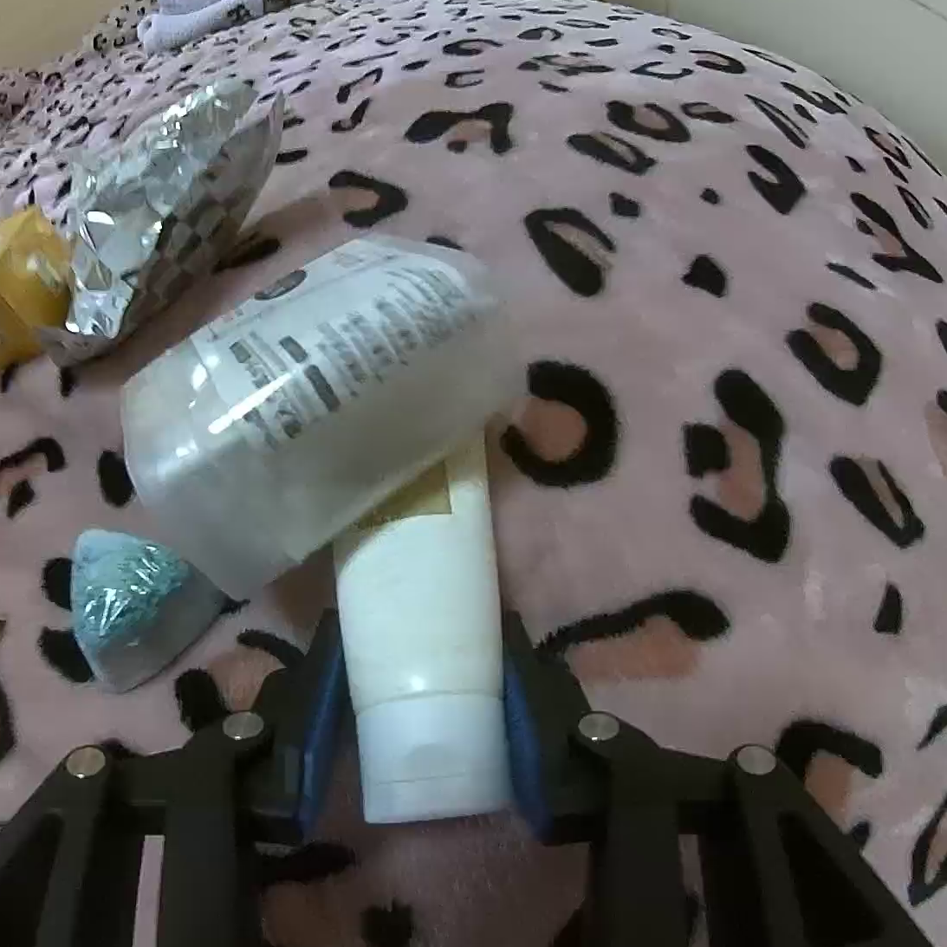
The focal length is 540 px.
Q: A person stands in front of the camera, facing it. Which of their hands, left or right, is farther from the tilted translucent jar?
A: Left.
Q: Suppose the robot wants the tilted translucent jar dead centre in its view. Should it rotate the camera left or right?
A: Left.
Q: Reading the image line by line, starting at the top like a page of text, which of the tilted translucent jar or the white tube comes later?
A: The white tube.
